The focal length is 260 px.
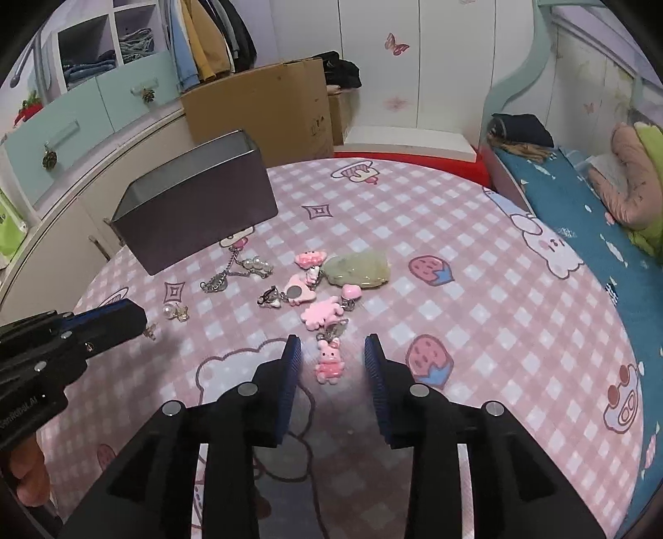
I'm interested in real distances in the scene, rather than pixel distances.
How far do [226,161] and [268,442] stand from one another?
18.8 cm

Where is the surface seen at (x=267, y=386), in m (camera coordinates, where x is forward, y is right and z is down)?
(0.079, -0.022, 0.036)

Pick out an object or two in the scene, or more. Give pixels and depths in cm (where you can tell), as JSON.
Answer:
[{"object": "white pearl earring", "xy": [174, 311], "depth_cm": 17.0}, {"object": "pink bunny charm", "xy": [330, 364], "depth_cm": 13.5}, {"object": "green jade pendant", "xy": [359, 270], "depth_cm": 16.6}, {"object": "pearl chain", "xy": [236, 274]}]

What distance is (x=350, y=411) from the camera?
11.8 centimetres

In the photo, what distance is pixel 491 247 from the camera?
0.581 feet

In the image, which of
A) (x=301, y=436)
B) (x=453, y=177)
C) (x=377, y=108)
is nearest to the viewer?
(x=301, y=436)

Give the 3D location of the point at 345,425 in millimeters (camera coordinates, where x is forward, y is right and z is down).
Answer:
(113, 7, 74)

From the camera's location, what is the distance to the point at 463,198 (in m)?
0.22

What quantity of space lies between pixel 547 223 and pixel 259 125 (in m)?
0.98

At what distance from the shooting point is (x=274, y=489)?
0.09 metres

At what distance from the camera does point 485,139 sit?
1.06 m

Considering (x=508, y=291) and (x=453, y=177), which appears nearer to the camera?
(x=508, y=291)

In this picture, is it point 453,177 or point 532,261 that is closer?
point 532,261

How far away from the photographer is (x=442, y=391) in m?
0.12

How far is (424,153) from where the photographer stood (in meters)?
1.03

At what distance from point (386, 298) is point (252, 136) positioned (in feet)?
2.61

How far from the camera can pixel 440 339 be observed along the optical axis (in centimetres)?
13.7

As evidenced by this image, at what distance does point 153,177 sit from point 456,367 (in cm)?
32.3
